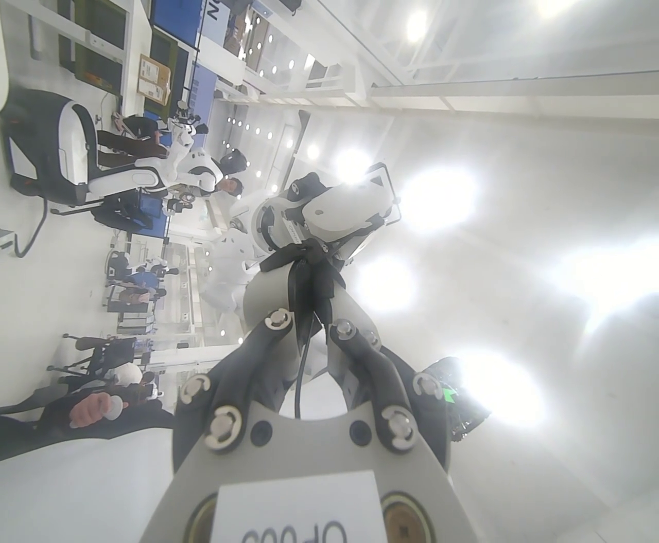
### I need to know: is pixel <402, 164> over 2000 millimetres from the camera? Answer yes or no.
Yes

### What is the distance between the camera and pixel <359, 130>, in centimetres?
~514.8 centimetres

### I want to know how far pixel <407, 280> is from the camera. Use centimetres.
~414.9 centimetres

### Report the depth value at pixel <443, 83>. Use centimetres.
~397.9 centimetres

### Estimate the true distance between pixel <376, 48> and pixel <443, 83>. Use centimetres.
~167.3 centimetres

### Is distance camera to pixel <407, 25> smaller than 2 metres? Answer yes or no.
No

